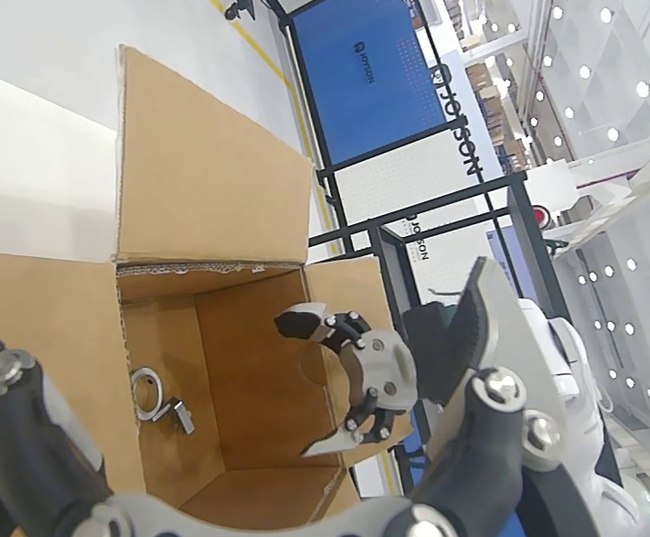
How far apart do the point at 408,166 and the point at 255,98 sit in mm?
1264

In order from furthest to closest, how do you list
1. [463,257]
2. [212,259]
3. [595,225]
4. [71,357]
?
[595,225] → [463,257] → [212,259] → [71,357]

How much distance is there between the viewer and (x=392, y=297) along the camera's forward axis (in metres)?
1.12

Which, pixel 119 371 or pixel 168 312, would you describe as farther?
pixel 168 312

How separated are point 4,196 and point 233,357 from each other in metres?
0.31

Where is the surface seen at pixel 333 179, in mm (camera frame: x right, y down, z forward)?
(63, -695, 3459)

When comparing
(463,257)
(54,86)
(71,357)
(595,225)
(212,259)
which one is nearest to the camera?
(71,357)

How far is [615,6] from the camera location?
396.5 cm

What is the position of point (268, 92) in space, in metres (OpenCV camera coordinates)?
(-0.380, -1.197, 2.910)

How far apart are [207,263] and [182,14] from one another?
7.212 feet

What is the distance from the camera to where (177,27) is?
1.96 meters

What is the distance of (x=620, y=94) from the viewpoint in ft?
14.60

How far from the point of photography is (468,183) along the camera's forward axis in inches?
126.27

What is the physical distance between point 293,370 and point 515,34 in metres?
5.32

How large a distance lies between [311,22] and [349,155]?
123.6 centimetres

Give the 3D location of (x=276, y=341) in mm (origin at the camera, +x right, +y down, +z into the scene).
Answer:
(-57, 86, 519)

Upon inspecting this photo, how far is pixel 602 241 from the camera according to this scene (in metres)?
5.47

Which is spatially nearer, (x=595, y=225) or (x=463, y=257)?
(x=463, y=257)

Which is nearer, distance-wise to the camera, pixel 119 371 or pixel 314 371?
pixel 119 371

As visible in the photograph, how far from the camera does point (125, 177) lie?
9.35 inches

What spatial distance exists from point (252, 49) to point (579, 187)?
3.70 meters

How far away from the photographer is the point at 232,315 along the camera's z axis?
1.751 ft

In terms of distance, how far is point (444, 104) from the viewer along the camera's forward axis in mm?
3279
